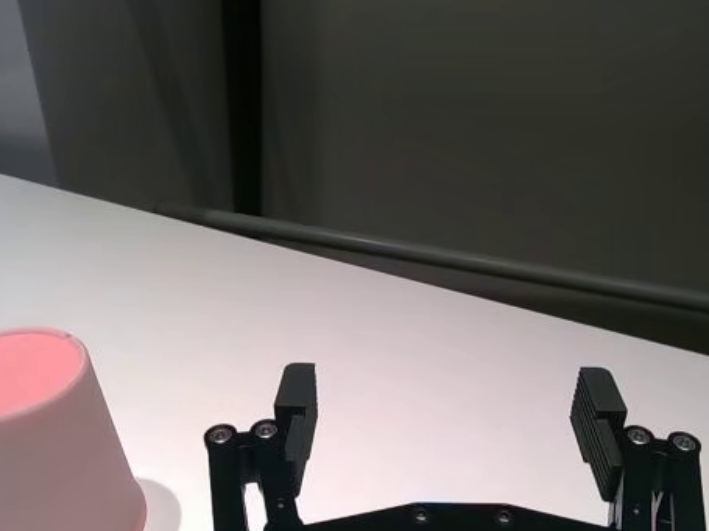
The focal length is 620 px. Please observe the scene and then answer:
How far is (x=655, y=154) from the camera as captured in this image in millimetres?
800

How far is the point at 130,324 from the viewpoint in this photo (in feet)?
1.274

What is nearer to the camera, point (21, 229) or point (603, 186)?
point (21, 229)

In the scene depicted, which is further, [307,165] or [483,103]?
[307,165]

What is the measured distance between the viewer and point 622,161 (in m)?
0.814

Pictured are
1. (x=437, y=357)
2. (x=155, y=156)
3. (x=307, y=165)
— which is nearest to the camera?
(x=437, y=357)

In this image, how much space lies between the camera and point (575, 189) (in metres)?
0.850

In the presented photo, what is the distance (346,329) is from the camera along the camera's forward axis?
0.393 meters

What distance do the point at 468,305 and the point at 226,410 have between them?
18.3cm

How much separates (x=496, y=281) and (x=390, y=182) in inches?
8.59

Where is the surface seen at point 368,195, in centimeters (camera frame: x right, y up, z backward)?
(2.3, 10.6, -94.8)

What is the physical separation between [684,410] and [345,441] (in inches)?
7.77

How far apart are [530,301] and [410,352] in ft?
2.018

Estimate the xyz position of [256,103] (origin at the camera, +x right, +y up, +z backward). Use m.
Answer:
(-0.148, 0.246, -0.970)

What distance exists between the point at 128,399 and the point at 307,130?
0.664 metres

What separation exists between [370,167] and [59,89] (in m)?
0.429

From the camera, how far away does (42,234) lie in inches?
19.12

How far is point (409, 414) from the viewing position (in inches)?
12.80

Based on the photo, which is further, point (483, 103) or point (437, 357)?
point (483, 103)

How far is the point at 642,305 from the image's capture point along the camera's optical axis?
0.881 m

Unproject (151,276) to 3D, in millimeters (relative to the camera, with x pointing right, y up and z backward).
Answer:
(-140, -8, -440)

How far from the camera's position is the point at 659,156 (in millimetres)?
799

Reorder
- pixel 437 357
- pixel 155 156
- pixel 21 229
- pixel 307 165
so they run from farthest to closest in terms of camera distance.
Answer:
1. pixel 307 165
2. pixel 155 156
3. pixel 21 229
4. pixel 437 357
